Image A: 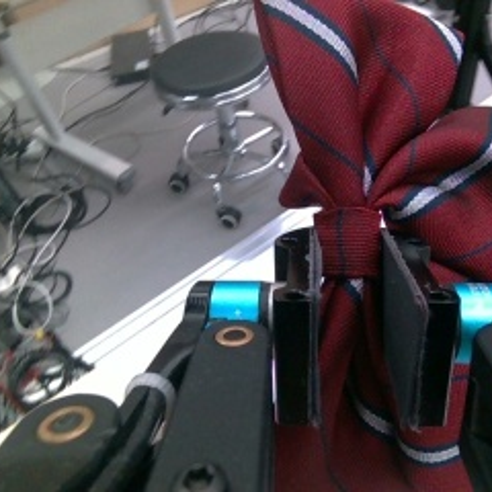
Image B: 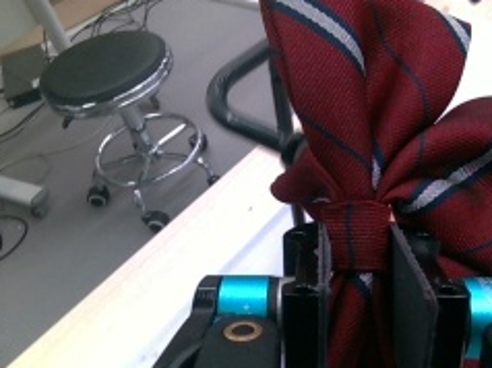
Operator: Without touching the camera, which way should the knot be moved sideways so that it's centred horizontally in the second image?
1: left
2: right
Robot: 1: left
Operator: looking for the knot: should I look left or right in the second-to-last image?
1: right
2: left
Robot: 1: right
